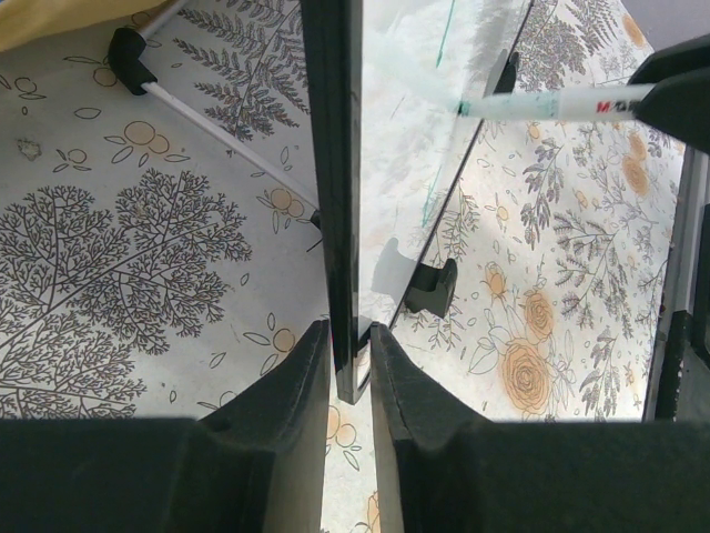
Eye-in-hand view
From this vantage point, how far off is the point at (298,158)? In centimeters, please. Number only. 22.0
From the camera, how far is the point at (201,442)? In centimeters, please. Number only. 3.4
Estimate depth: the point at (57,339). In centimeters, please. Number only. 14.7
